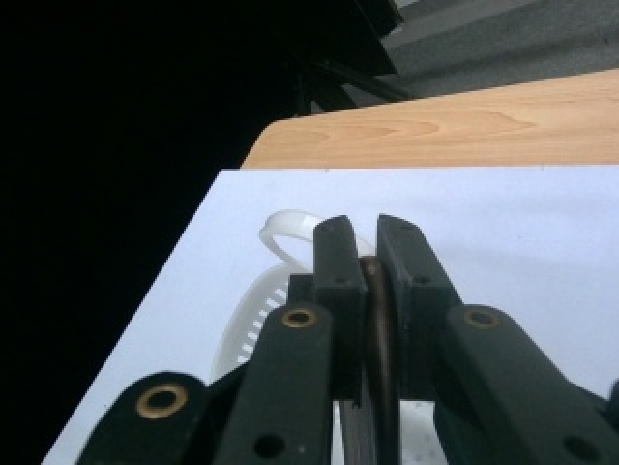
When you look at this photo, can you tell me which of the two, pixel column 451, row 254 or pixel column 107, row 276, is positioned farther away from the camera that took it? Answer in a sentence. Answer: Pixel column 107, row 276 sits farther back.
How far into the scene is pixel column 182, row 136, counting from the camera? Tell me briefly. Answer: Maybe 1.205 meters.
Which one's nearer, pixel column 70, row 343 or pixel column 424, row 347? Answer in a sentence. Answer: The nearer one is pixel column 424, row 347.
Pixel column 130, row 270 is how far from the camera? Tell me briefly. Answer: Roughly 1.145 meters from the viewpoint.
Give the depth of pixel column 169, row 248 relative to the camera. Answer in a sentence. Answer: Pixel column 169, row 248 sits about 1.214 meters away.
